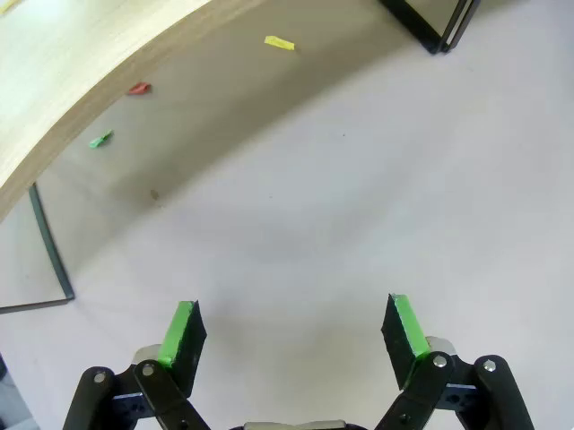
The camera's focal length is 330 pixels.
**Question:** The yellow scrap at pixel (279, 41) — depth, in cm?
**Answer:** 25.4 cm

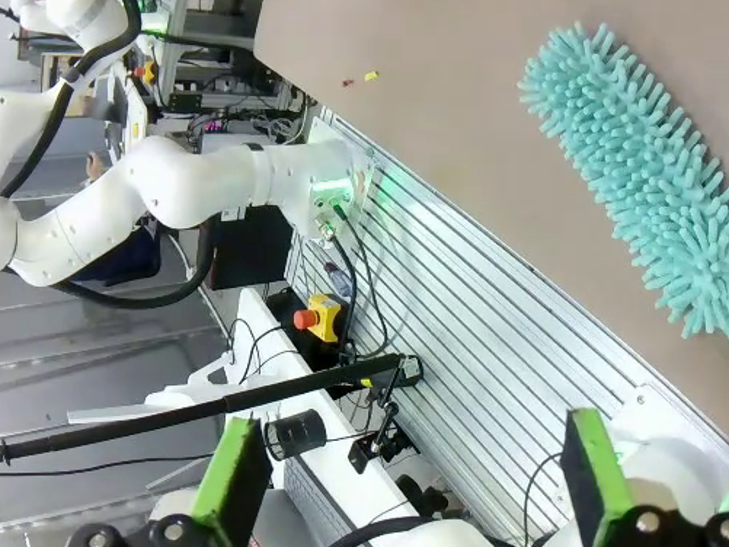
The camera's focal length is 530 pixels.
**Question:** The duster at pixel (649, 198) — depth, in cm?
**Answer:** 37.1 cm

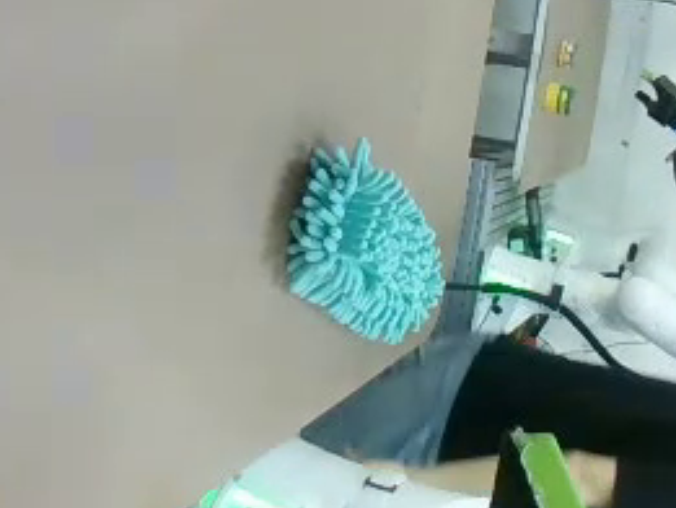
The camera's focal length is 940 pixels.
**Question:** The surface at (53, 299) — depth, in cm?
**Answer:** 41.2 cm

